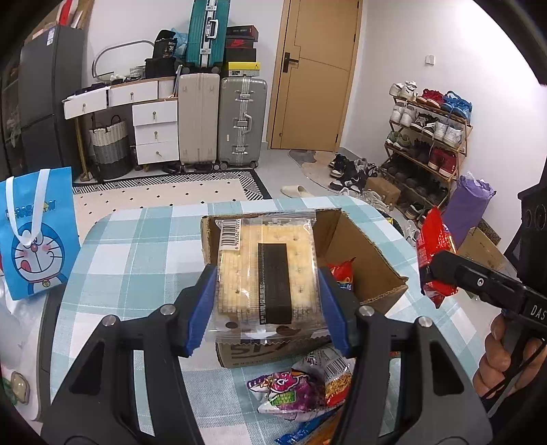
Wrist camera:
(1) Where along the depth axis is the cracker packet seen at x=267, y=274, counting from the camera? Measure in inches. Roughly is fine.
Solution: 5
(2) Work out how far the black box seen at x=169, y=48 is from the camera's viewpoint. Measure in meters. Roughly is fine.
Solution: 1.05
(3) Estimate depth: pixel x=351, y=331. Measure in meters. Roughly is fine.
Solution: 0.07
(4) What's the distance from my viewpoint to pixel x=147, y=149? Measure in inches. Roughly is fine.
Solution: 56
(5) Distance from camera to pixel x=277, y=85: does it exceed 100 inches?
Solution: No.
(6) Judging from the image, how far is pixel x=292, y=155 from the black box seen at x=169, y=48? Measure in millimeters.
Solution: 1624
